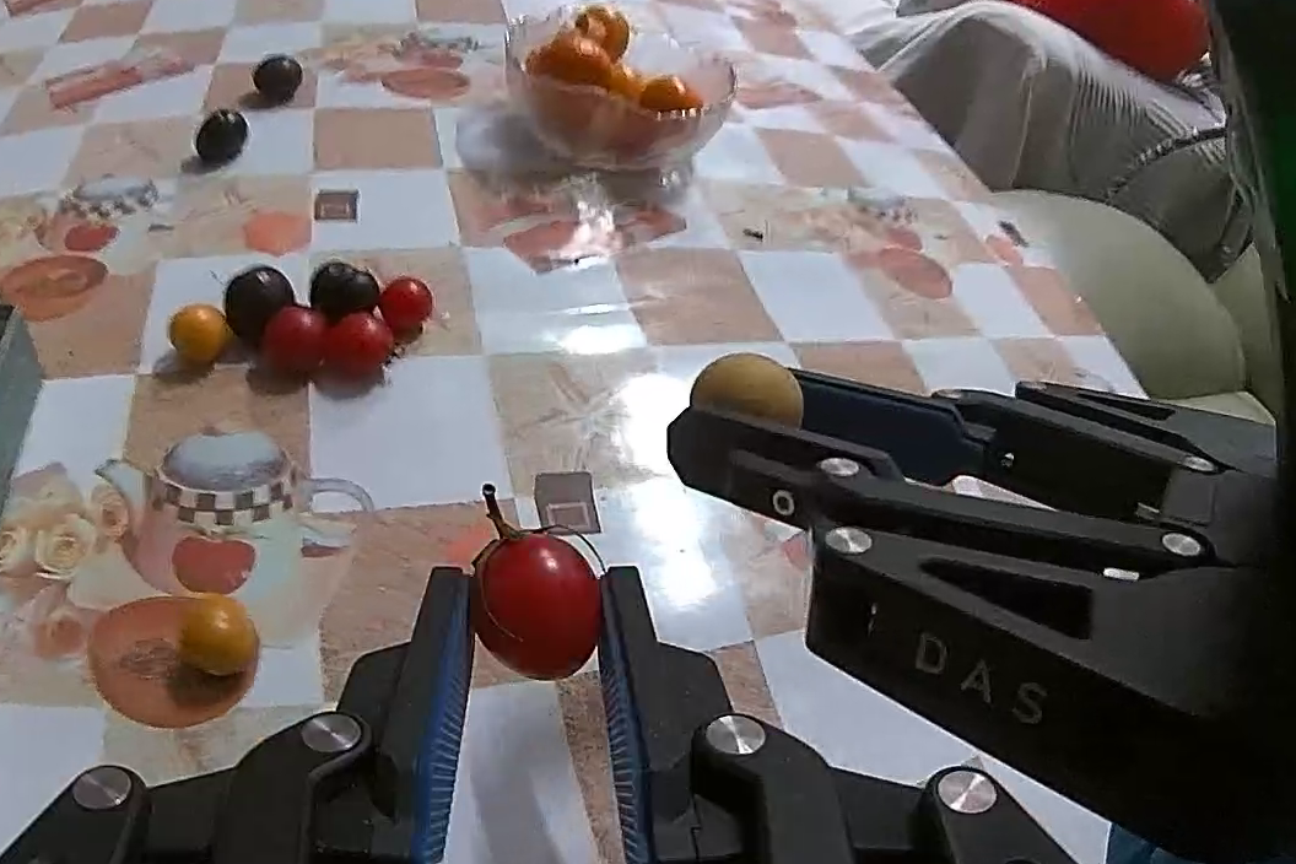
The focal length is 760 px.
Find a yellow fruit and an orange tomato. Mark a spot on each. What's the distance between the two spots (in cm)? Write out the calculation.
Yellow fruit: pixel (748, 389), depth ≈ 16.5 cm
Orange tomato: pixel (217, 632), depth ≈ 18.3 cm
Gap in the image plane ≈ 14.8 cm
Depth gap = 18.3 − 16.5 = 1.8 cm
Distance = √(gap in the image plane² + depth gap²) = √(14.8² + 1.8²) = 14.9 cm
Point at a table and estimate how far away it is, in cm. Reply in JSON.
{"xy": [837, 319], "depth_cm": 33.7}
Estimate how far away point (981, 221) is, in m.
0.436
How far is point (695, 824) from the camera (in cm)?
7.0
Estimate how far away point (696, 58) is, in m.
0.401
